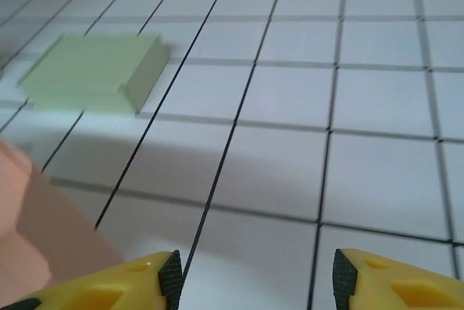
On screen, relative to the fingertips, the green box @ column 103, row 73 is higher.
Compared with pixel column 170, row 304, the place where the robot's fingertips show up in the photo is higher.
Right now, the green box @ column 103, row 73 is 13.4 inches from the gripper tips.
